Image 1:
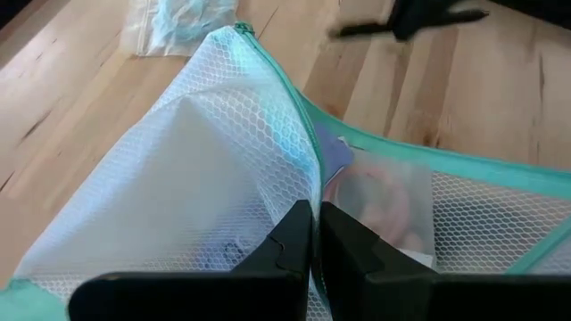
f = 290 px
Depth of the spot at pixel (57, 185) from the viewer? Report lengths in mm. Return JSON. {"estimate_mm": 217}
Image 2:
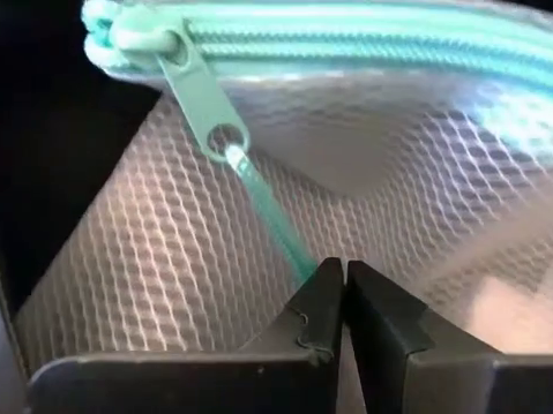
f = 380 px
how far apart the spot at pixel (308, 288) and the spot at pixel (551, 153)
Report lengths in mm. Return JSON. {"estimate_mm": 100}
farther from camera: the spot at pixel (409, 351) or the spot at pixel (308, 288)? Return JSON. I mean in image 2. {"estimate": "spot at pixel (308, 288)"}
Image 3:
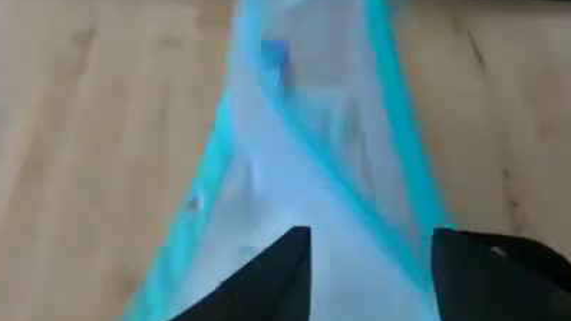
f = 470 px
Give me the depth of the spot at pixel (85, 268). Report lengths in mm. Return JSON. {"estimate_mm": 326}
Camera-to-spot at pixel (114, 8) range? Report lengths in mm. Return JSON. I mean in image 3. {"estimate_mm": 456}
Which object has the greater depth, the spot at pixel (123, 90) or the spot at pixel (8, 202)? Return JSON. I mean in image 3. {"estimate": "spot at pixel (123, 90)"}
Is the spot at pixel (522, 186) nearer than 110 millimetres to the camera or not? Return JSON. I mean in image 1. {"estimate": false}
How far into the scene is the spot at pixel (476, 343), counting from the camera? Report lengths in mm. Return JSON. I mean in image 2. {"estimate_mm": 58}
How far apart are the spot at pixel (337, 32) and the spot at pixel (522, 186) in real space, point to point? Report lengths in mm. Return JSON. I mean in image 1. {"estimate_mm": 224}
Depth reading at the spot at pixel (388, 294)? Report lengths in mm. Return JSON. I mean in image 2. {"estimate_mm": 79}
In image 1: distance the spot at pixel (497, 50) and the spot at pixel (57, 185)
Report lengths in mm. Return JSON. {"estimate_mm": 444}
